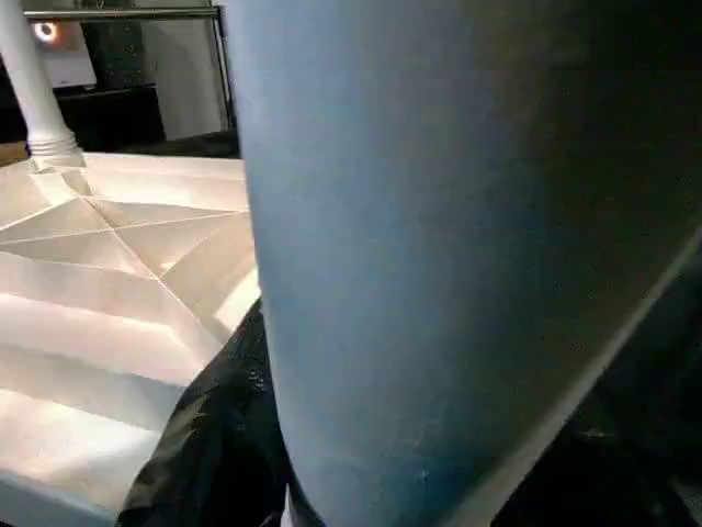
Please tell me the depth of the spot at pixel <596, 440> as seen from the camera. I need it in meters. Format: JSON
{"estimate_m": 0.06}
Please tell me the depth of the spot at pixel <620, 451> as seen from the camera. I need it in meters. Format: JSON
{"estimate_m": 0.06}
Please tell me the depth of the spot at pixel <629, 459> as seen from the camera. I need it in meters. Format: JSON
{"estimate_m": 0.06}
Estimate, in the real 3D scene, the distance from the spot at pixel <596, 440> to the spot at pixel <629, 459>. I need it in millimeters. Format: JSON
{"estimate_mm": 5}
